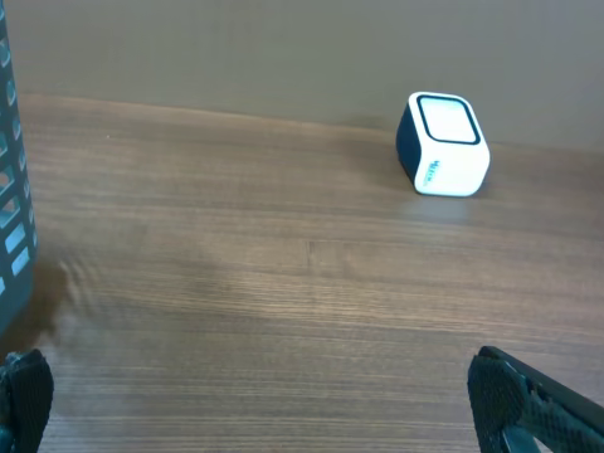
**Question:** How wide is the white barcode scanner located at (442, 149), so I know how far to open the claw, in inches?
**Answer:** 4.2 in.

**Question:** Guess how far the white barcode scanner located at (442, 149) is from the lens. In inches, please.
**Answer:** 18.9 in.

